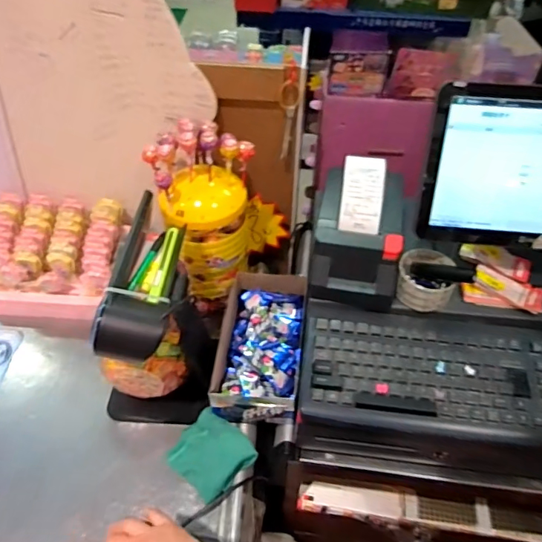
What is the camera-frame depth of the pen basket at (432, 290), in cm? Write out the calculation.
Opposite edges: (426, 248), (426, 312)
Actual size parallel to the image plane ≈ 9.3 cm
Size in the image = 312 - 248 = 64 px
Focal length ≈ 470 px
Depth = focal length * actual size / size in the image = 470 * 9.3 / 64 = 68.3 cm
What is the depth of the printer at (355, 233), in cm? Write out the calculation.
Opposite edges: (374, 157), (347, 305)
Actual size parallel to the image plane ≈ 22.1 cm
Size in the image = sqrt((374 - 347)^2 + (305 - 157)^2) = 150 px
Depth = focal length * actual size / size in the image = 470 * 22.1 / 150 = 69.2 cm
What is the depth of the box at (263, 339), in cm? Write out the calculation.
Opposite edges: (265, 275), (249, 422)
Actual size parallel to the image plane ≈ 24.0 cm
Size in the image = sqrt((265 - 249)^2 + (422 - 275)^2) = 148 px
Depth = focal length * actual size / size in the image = 470 * 24.0 / 148 = 76.2 cm
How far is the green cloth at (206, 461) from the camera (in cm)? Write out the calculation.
Opposite edges: (185, 480), (238, 427)
Actual size parallel to the image plane ≈ 10.6 cm
Size in the image = sqrt((238 - 185)^2 + (480 - 427)^2) = 75 px
Depth = focal length * actual size / size in the image = 470 * 10.6 / 75 = 66.4 cm
